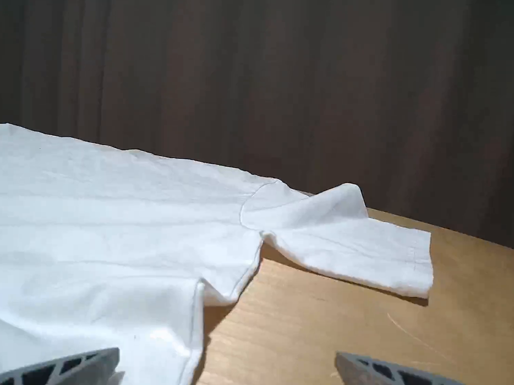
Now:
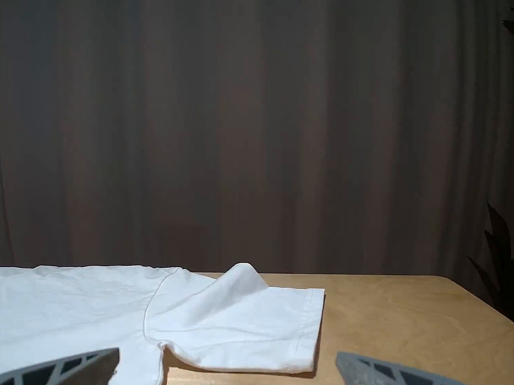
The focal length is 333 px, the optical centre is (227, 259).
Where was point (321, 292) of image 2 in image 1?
[427, 234]
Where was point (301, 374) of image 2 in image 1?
[413, 299]
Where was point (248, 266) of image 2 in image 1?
[356, 188]
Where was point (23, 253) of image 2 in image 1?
hidden
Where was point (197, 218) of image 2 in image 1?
[287, 153]
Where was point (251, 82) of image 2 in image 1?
[380, 19]
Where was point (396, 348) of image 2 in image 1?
[510, 307]
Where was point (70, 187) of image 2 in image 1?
[167, 95]
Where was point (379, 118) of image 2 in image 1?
[508, 92]
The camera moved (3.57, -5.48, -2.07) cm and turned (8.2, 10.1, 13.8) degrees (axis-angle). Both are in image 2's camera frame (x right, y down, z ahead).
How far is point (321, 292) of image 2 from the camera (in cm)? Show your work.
Same point in image 1: (427, 234)
Lens distortion: too large to triangulate
Depth by eye ≈ 38.4 cm
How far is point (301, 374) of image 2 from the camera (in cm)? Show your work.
Same point in image 1: (413, 299)
Lens distortion: too large to triangulate
Depth by eye ≈ 25.0 cm
